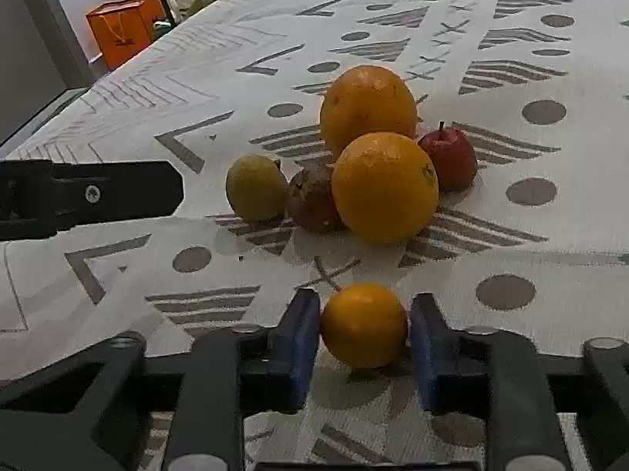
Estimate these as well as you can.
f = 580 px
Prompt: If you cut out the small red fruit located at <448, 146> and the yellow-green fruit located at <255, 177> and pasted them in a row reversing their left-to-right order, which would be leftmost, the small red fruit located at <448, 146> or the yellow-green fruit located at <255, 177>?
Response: the small red fruit

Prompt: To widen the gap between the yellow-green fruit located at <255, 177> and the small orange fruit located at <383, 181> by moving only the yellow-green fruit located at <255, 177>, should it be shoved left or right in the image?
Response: left

